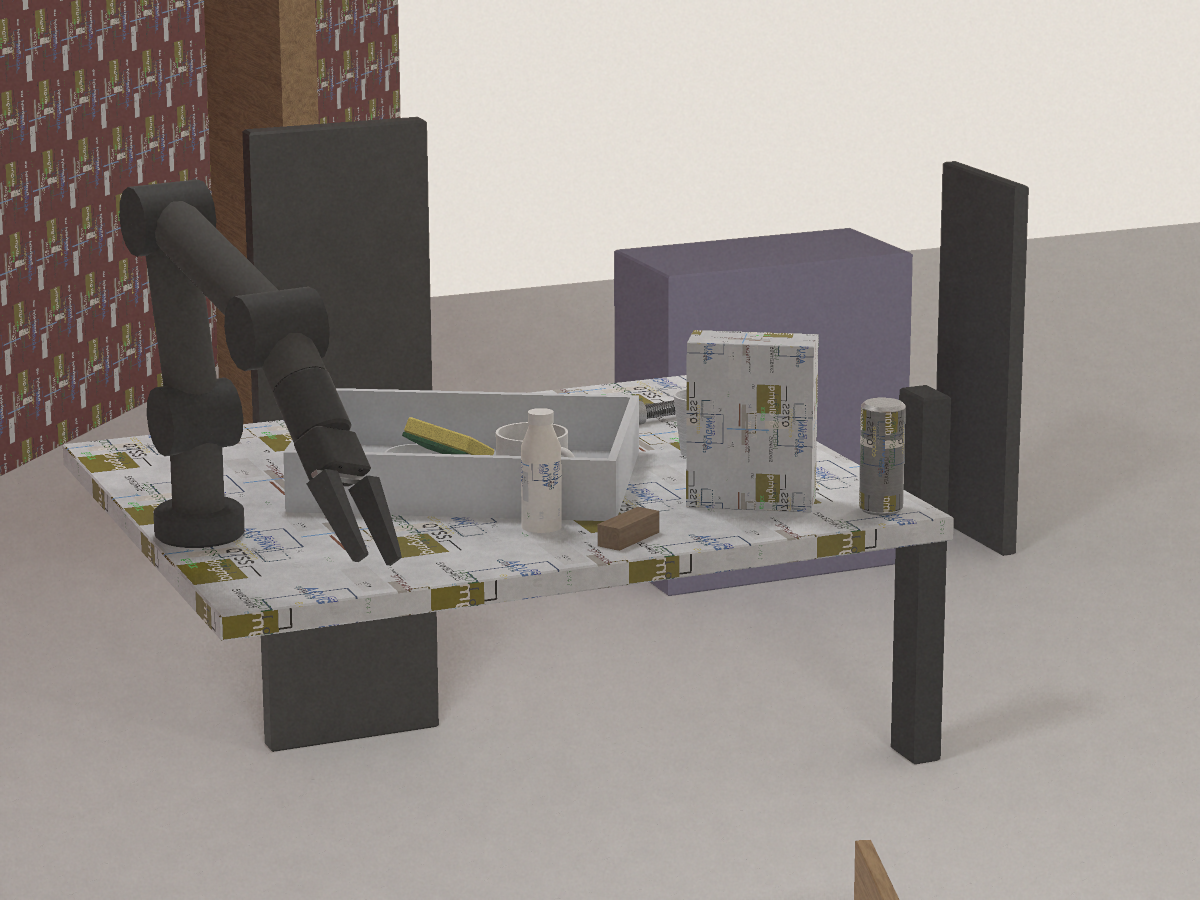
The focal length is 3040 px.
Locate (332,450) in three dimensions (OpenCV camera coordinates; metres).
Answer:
(-0.279, 0.001, 3.177)

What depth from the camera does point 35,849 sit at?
188.16 inches

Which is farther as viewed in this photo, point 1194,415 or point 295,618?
point 1194,415

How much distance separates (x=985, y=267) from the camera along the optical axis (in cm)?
611.4

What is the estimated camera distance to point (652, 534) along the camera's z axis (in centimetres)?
357.0

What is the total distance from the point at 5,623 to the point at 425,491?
2377mm

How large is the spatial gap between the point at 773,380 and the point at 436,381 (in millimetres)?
3971

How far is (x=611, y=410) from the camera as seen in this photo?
12.761 ft

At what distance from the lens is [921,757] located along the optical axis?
5103mm

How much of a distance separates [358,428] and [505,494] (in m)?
0.37

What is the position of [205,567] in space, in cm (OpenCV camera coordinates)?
(-44.9, 13.4, 346.2)

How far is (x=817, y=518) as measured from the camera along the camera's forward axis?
11.919 feet

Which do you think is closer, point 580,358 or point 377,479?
point 377,479

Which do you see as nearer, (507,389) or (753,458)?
(753,458)

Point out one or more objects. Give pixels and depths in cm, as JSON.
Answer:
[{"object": "block", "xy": [628, 528], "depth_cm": 352.4}, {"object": "can", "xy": [882, 456], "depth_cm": 361.9}]

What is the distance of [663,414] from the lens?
13.276 ft

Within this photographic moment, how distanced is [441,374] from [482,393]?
3.71 metres

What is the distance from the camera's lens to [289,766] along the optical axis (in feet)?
16.76
